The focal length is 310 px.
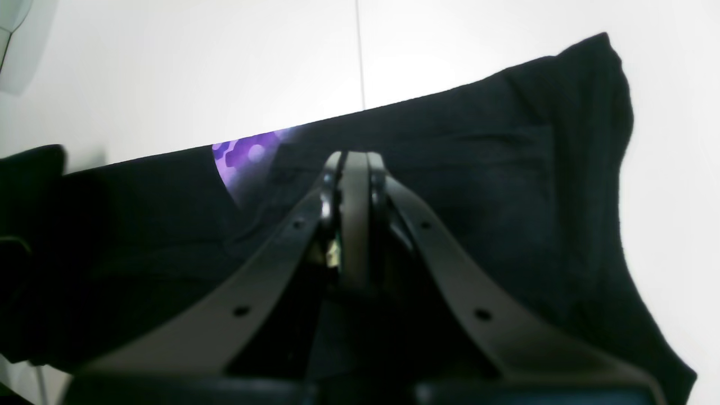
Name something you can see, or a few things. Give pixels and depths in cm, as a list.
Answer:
- T-shirt [506,196]: 17.3 cm

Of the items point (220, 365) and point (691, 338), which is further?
point (691, 338)

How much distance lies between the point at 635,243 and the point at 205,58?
0.340m

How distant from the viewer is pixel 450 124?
0.619ft

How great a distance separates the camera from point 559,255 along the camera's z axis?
6.41 inches

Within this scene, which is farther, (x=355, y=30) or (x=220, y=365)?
(x=355, y=30)

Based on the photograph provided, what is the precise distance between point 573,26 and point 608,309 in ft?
0.513

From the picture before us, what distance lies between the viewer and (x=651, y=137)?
15.8 cm

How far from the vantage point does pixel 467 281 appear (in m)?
0.067

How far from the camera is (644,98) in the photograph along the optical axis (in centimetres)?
16.0

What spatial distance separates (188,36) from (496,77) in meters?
0.277

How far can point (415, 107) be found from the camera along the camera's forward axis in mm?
198

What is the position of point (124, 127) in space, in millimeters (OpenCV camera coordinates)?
(-232, -74, 301)

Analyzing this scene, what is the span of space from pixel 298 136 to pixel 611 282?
0.208 m

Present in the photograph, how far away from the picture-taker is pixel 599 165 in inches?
6.32

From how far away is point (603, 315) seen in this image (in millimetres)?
156

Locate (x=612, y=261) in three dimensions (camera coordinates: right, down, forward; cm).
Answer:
(12.9, 3.0, 15.7)

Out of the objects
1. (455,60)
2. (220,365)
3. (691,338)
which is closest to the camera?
(220,365)
